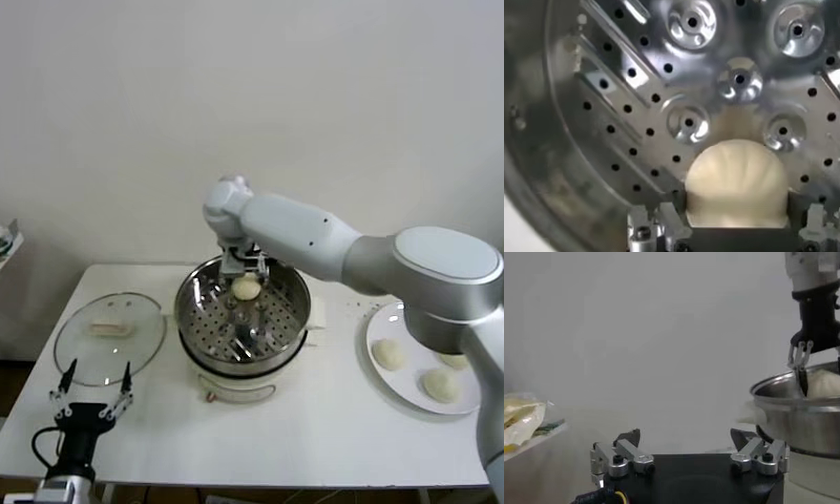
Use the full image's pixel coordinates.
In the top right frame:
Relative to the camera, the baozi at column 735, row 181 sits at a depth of 219 mm.
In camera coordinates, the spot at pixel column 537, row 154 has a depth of 215 mm.
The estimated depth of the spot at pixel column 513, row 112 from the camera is 202 mm.
